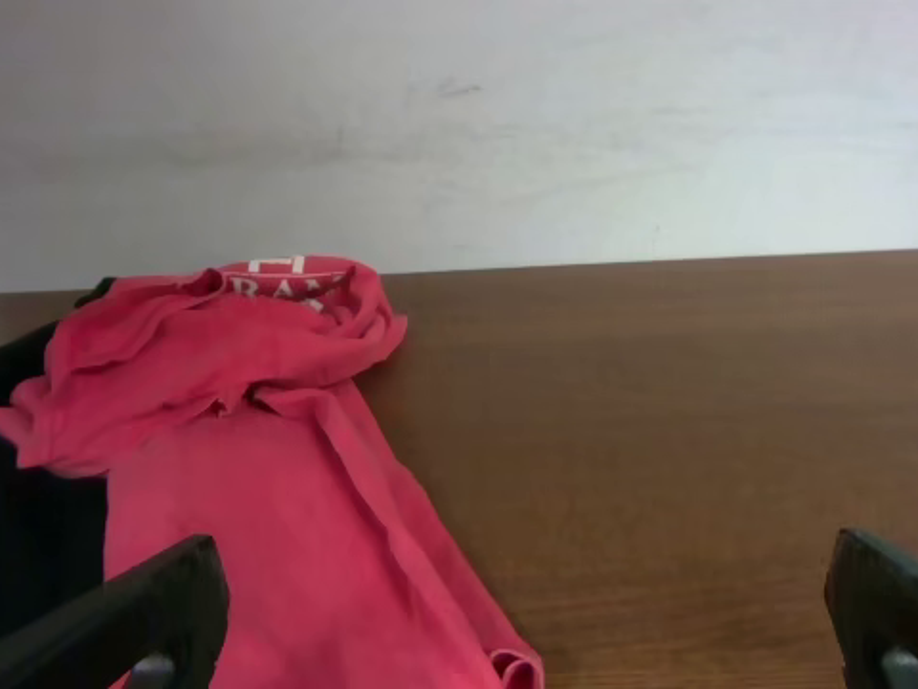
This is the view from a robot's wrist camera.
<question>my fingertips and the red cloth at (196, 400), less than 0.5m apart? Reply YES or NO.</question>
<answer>YES</answer>
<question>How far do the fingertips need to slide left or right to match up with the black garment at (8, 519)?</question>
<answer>left: 263mm</answer>
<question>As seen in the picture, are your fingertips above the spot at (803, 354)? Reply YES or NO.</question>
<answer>NO</answer>
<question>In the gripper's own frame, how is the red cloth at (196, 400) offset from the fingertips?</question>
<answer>left: 191mm / down: 111mm / forward: 231mm</answer>
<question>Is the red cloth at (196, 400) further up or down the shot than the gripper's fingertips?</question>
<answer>up</answer>
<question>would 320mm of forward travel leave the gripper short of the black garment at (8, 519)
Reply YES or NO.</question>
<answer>NO</answer>
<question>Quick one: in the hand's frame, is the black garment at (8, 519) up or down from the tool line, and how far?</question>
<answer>down: 143mm</answer>
